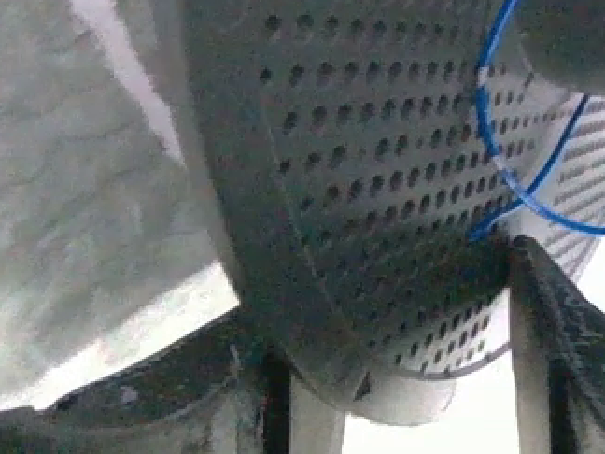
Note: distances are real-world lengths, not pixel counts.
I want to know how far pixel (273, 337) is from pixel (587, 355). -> Taking depth into account, pixel (273, 337) and pixel (587, 355) are 1.4 in apart.
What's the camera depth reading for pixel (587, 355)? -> Pixel (587, 355) lies at roughly 3.4 in from the camera.
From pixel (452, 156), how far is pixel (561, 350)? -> The vector from pixel (452, 156) to pixel (561, 350) has a length of 1.7 in.
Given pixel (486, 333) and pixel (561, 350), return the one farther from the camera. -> When pixel (486, 333) and pixel (561, 350) are compared by camera distance, the farther is pixel (486, 333).
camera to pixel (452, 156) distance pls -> The z-distance from the camera to pixel (452, 156) is 4.9 in.
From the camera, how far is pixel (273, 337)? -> From the lens, pixel (273, 337) is about 3.7 in away.
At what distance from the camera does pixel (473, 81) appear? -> Seen from the camera, pixel (473, 81) lies at a depth of 4.9 in.
